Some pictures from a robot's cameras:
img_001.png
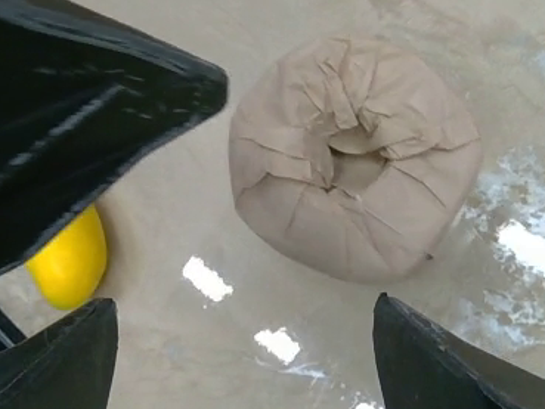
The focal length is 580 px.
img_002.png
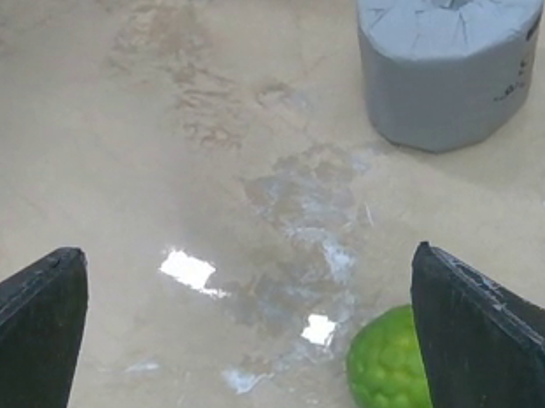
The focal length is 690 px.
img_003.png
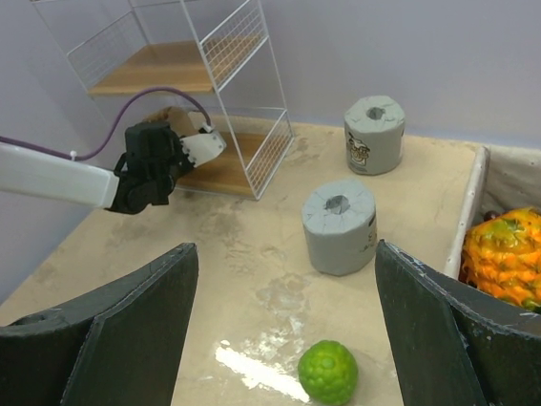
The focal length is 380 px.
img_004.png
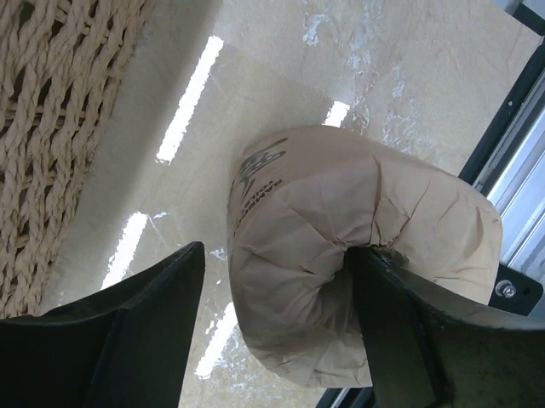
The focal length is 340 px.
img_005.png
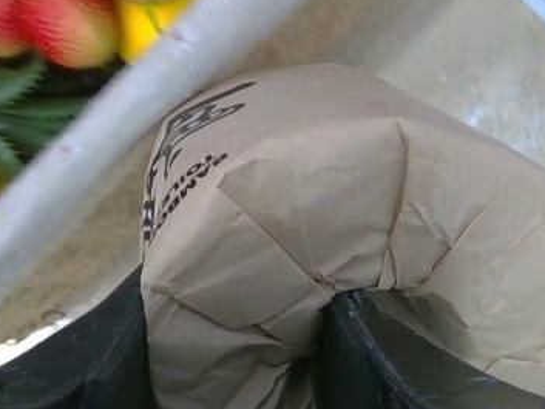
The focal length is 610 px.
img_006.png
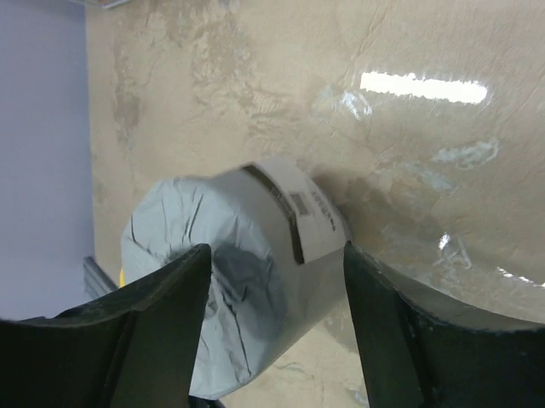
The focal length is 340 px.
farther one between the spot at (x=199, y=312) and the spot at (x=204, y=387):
The spot at (x=204, y=387)
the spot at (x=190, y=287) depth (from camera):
11.7 cm
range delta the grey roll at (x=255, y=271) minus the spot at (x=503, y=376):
9.8 cm
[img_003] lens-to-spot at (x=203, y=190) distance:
81.8 cm
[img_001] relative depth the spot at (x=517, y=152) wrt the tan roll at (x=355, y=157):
8.6 cm
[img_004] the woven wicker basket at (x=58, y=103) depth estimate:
14.2 cm
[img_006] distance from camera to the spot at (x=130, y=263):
20.0 cm
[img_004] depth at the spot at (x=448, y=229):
12.1 cm
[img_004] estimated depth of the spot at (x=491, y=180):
23.6 cm
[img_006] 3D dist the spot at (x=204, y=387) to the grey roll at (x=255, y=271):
7.1 cm
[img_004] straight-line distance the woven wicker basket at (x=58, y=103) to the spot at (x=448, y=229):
16.7 cm
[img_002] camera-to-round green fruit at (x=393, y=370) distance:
36.2 cm
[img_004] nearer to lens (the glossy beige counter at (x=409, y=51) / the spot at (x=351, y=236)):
The spot at (x=351, y=236)
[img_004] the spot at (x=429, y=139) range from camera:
22.3 cm
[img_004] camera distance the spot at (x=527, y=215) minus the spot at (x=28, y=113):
11.6 cm
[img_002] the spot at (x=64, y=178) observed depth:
55.1 cm
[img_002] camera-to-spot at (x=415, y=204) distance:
47.0 cm
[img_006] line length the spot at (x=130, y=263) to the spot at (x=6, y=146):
46.8 cm
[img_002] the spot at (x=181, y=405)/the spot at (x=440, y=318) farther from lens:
The spot at (x=181, y=405)
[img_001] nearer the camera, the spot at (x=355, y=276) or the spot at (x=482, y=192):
The spot at (x=355, y=276)
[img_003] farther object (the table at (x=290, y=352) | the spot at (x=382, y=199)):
The spot at (x=382, y=199)
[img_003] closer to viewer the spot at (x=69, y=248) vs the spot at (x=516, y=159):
The spot at (x=516, y=159)
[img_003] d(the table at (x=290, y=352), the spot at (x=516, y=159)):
38.7 cm
